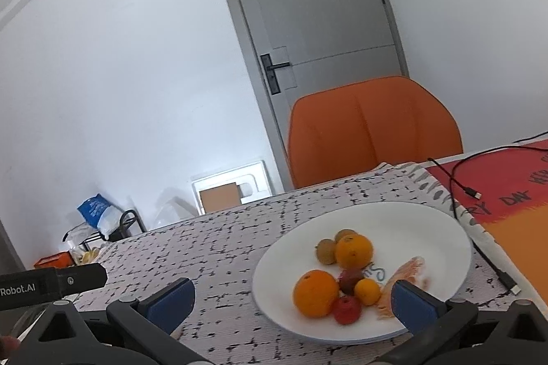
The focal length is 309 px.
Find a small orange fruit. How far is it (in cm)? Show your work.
Position in the image: (366, 291)
Opposite edges: (356, 283), (379, 301)
Size in the image = √((379 - 356)² + (301 - 283)²) = 29 px
Real size ≈ 2.4 cm
Distance from the camera = focal length · real size / size in the image = 309 · 2.4 / 29 = 25.6 cm
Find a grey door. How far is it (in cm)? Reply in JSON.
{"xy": [323, 18], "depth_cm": 145.3}
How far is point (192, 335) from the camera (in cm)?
28.1
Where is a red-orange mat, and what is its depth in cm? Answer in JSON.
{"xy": [528, 223], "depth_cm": 28.2}
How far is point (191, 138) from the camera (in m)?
1.72
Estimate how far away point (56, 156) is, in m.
1.73
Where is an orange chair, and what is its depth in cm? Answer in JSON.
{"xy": [368, 125], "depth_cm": 79.7}
